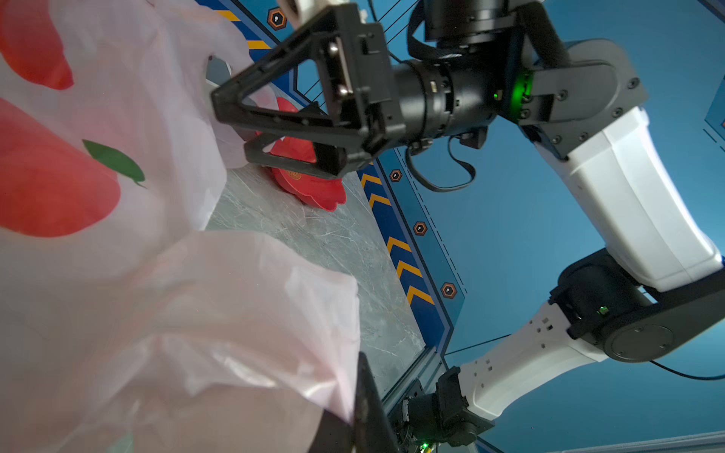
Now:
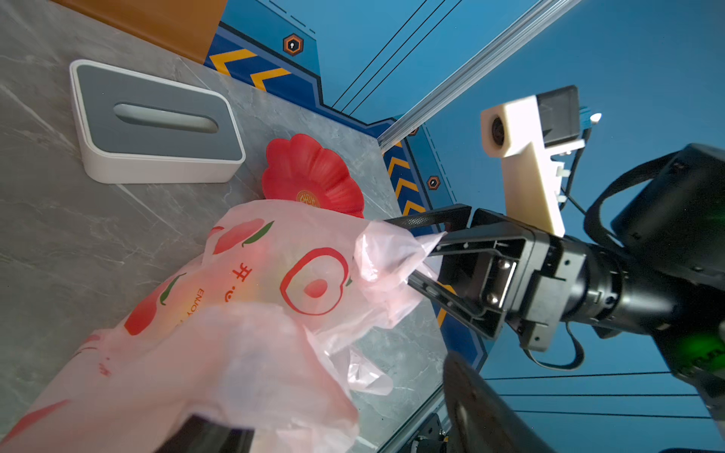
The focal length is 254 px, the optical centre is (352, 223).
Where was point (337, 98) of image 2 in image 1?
[308, 88]
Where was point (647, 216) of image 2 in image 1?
moved
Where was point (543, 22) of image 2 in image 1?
hidden
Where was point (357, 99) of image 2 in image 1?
hidden
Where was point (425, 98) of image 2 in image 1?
hidden
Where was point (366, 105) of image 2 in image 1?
hidden
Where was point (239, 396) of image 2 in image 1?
moved
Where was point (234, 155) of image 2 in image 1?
hidden
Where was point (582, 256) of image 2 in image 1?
moved
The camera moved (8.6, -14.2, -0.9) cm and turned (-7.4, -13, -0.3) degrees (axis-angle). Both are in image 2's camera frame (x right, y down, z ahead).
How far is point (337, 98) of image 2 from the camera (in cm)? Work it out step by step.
Match in image 1: (308, 88)
Lens distortion: small, but non-square pixels can throw off triangulation
Estimated depth: about 70.1 cm
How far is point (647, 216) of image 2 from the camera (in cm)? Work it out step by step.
Match in image 1: it moved, so can't triangulate
Estimated depth: about 16.0 cm
